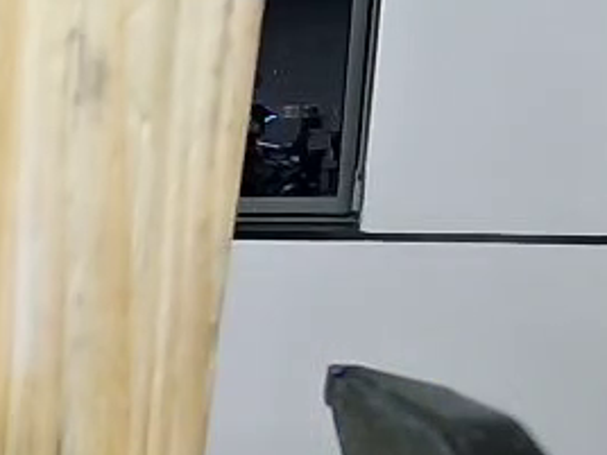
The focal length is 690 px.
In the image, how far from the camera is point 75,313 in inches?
3.52

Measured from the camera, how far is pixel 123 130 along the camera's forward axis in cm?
9.3

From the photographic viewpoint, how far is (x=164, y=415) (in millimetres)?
93

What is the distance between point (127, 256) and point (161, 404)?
0.070 feet

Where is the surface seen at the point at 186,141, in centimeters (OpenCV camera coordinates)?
(-1.6, -1.2, 9.5)

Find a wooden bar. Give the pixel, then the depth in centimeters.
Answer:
[87, 216], 9.1 centimeters

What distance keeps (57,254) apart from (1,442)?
27 mm

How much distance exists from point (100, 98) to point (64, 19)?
0.011m

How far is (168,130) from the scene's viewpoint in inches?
3.71

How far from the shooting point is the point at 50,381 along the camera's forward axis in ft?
0.288

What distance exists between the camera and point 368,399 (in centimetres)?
8.5

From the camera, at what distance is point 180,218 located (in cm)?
9.4

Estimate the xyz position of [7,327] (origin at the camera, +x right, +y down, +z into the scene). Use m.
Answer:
(-0.039, 0.013, 0.087)

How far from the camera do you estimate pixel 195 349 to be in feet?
0.311
